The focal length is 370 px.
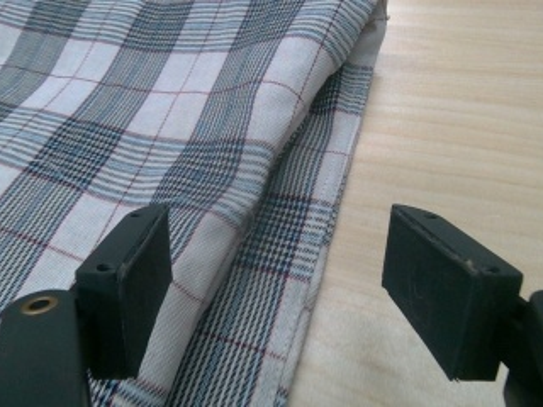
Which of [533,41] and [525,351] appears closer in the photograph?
[525,351]

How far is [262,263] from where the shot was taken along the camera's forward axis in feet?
0.489

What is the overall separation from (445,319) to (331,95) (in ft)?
0.478

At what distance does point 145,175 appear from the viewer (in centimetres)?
17.1

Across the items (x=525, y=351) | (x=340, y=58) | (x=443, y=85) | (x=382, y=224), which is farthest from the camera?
(x=443, y=85)

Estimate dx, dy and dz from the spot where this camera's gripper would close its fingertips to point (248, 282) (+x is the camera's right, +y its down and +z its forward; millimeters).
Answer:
(-10, 24, 32)

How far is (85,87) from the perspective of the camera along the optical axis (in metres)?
0.206

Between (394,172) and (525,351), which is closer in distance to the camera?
(525,351)

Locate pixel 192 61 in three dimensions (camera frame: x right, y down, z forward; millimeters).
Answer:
(-44, -78, 201)

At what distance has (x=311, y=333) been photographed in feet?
0.449

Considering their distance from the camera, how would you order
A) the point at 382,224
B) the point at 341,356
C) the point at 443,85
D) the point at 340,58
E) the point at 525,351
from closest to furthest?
the point at 525,351
the point at 341,356
the point at 382,224
the point at 340,58
the point at 443,85

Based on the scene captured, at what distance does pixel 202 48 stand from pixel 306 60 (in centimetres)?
6.8

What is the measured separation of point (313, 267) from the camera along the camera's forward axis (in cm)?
14.8

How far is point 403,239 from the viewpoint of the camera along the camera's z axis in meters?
0.092

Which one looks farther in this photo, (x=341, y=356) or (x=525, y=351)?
(x=341, y=356)

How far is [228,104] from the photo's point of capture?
6.79 inches

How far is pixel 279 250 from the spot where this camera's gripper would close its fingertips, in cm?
4.2

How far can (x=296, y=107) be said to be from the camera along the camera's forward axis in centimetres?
16.2

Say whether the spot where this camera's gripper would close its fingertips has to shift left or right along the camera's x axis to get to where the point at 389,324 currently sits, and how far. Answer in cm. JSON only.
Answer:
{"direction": "right", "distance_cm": 4.2}

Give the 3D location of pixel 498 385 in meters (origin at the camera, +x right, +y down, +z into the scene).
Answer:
(0.064, 0.051, 0.108)

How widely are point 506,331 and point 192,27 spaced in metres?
0.210

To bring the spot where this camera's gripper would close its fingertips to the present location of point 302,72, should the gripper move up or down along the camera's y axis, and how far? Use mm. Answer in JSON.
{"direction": "up", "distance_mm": 65}

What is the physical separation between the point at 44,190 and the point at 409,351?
0.176 meters

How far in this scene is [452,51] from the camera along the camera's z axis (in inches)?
8.53

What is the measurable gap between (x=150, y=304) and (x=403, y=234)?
6.2 cm

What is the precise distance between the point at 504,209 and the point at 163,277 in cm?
14.1

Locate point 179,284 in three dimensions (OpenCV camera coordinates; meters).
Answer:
(-0.033, 0.029, 0.130)
